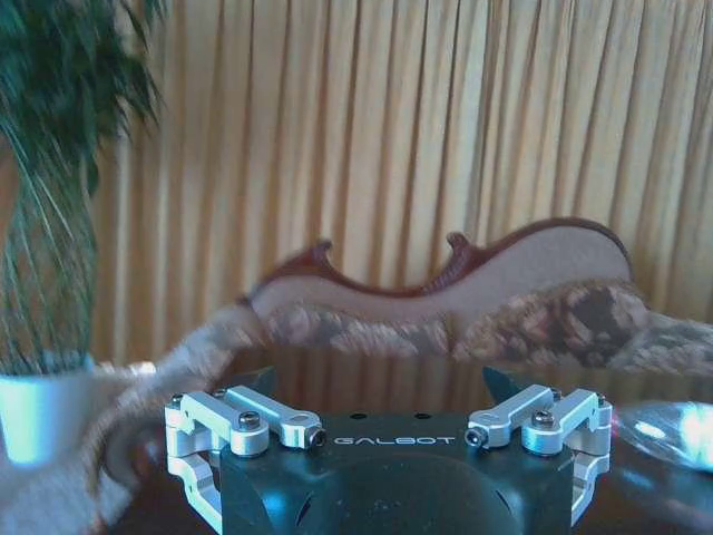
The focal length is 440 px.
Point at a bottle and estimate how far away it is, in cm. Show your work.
Pixel: (668, 428)
Endpoints: (662, 401), (662, 461)
Size in pixels = 461 - 401 = 60 px
Actual size ≈ 5.8 cm
Distance from the camera = focal length · actual size / size in pixels = 440 · 5.8 / 60 = 42.5 cm
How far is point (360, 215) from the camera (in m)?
2.304
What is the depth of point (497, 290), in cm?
180.1
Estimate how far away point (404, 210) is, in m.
2.316
